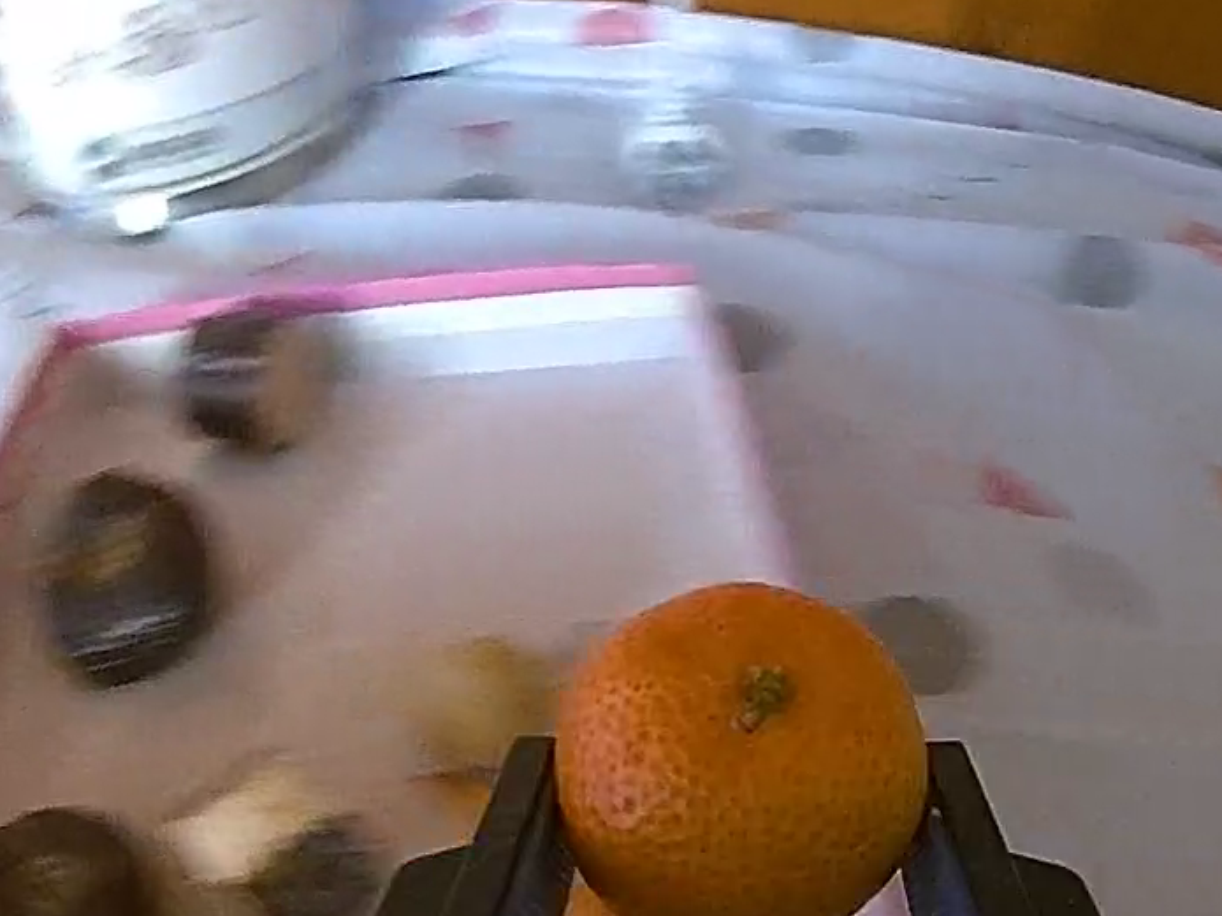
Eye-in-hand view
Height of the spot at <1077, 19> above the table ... 2 inches
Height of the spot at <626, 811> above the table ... 4 inches
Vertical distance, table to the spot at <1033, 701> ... 0 inches
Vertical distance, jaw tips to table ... 3 inches
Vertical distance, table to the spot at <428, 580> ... 0 inches
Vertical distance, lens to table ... 7 inches
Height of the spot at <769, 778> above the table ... 4 inches
